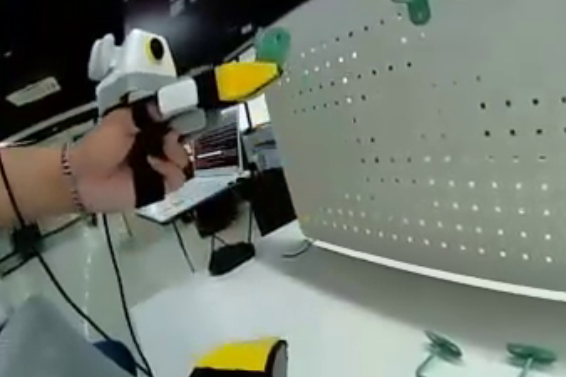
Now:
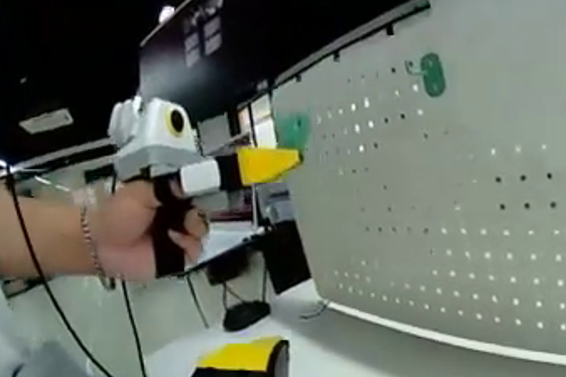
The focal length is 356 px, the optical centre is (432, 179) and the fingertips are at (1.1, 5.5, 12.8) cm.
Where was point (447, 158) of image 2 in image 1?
[431, 86]
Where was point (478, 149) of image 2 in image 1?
[462, 77]
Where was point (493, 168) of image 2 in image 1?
[478, 94]
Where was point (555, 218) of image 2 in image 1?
[541, 146]
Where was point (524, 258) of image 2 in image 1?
[510, 187]
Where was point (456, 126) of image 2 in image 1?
[441, 55]
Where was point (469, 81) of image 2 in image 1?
[455, 11]
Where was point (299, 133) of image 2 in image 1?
[278, 46]
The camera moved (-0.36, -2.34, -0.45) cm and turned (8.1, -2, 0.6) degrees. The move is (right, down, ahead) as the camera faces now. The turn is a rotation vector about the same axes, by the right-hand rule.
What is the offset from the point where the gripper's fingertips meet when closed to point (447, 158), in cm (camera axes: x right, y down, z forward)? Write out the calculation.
Same point in image 1: (431, 86)
Lens distortion: too large to triangulate
Depth ~ 36.5 cm
Right of the camera = (x - centre x) * depth / focal length = (447 - 432) * 36.5 / 356 = 1.5 cm
Down from the camera = (y - centre y) * depth / focal length = (158 - 179) * 36.5 / 356 = -2.2 cm
From the fingertips = (right, down, depth) - fingertips = (1.5, -2.2, 36.5) - (1.1, 5.5, 12.8) = (0.4, -7.7, 23.7) cm
Between the fingers? no
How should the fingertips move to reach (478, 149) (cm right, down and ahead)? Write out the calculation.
Same point in image 1: (462, 77)
Lens distortion: too large to triangulate
Depth ~ 34.2 cm
Right of the camera = (x - centre x) * depth / focal length = (478 - 432) * 34.2 / 356 = 4.4 cm
Down from the camera = (y - centre y) * depth / focal length = (149 - 179) * 34.2 / 356 = -2.9 cm
From the fingertips = (right, down, depth) - fingertips = (4.4, -2.9, 34.2) - (1.1, 5.5, 12.8) = (3.3, -8.4, 21.4) cm
Between the fingers? no
